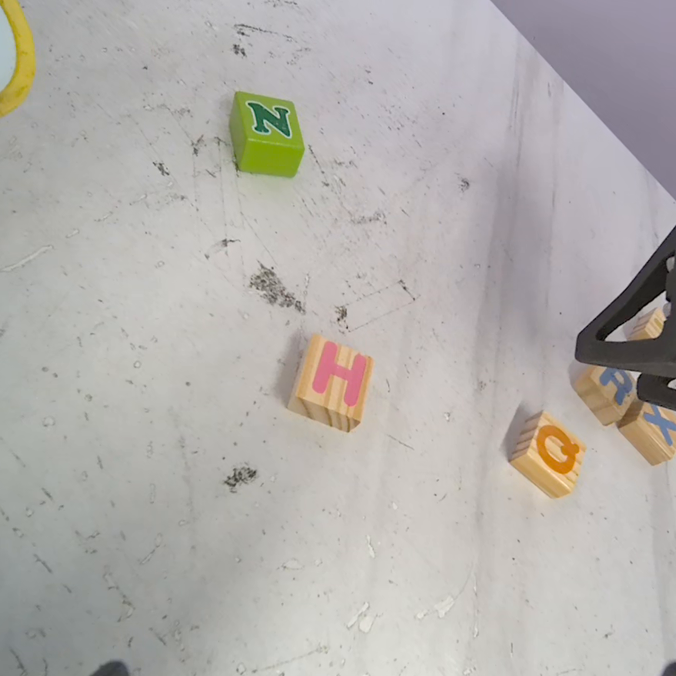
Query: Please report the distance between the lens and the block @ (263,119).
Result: It's roughly 24.5 cm from the lens.
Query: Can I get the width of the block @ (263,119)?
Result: My estimate is 3.4 cm.
